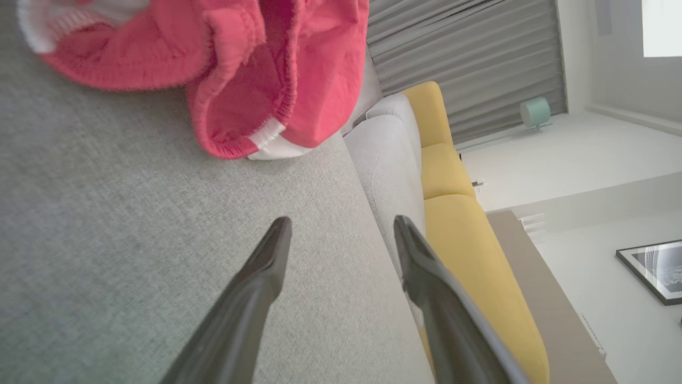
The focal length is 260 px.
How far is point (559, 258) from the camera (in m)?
1.617
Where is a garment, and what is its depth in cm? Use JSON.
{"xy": [285, 64], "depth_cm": 13.4}
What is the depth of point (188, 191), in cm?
13.5
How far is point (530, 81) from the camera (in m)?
3.012
